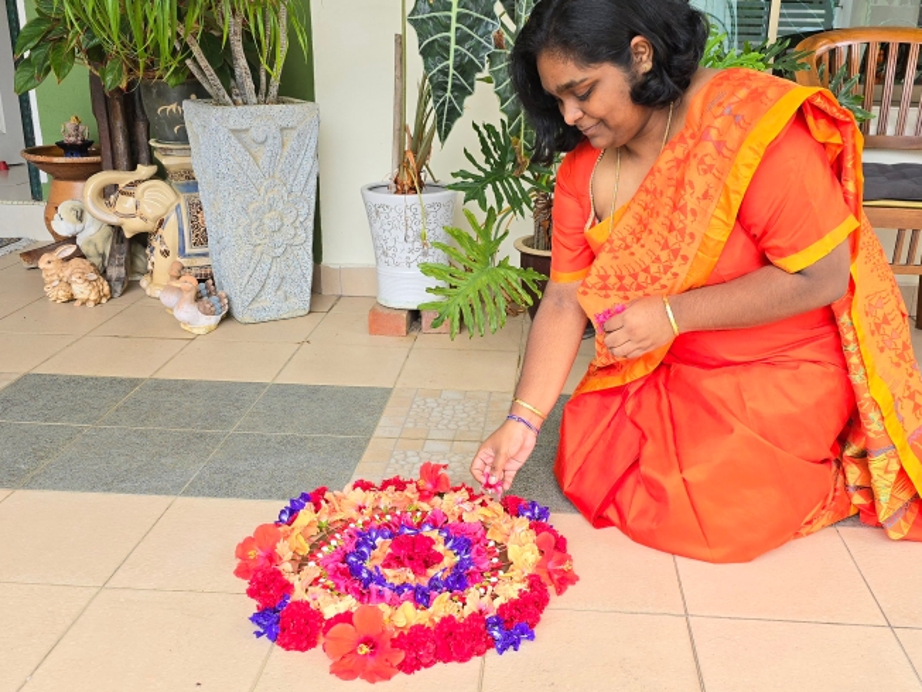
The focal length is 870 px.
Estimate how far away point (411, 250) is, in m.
2.496
